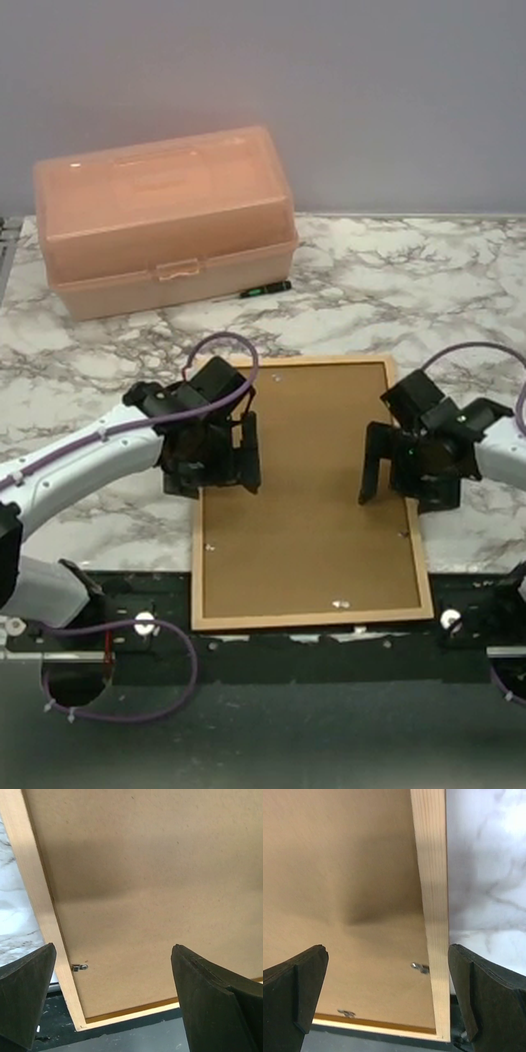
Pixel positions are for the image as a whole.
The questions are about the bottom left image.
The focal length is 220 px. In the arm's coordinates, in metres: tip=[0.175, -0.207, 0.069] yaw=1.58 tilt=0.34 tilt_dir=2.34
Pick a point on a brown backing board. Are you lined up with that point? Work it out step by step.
Brown backing board: pixel (166, 882)
Where the gripper would land: (102, 910)
Error right in the image: about 0.058 m
Error up in the image: about 0.020 m
Image right, in the arm's axes = (cos(yaw), sin(yaw)) = (cos(1.58), sin(1.58)) = (-0.009, 1.000)
Image up, in the arm's axes = (-sin(yaw), cos(yaw)) = (-1.000, -0.009)
Move = error right * image right + error up * image up = 0.058 * (-0.009, 1.000) + 0.020 * (-1.000, -0.009) = (-0.021, 0.058) m
New position = tip + move = (0.175, -0.207) + (-0.021, 0.058) = (0.154, -0.149) m
Distance to move = sqrt((-0.021)^2 + 0.058^2) = 0.062 m
Lined up (within 0.02 m)? 0.062 >= 0.02, so no
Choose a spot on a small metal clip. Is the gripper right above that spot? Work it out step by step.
Small metal clip: pixel (78, 967)
Where the gripper would land: (102, 910)
Error right in the image: about -0.029 m
Error up in the image: about -0.067 m
Image right, in the arm's axes = (cos(yaw), sin(yaw)) = (cos(1.58), sin(1.58)) = (-0.009, 1.000)
Image up, in the arm's axes = (-sin(yaw), cos(yaw)) = (-1.000, -0.009)
Move = error right * image right + error up * image up = -0.029 * (-0.009, 1.000) + (-0.067) * (-1.000, -0.009) = (0.067, -0.028) m
New position = tip + move = (0.175, -0.207) + (0.067, -0.028) = (0.242, -0.235) m
Distance to move = sqrt(0.067^2 + (-0.028)^2) = 0.073 m
Lined up (within 0.02 m)? 0.073 >= 0.02, so no
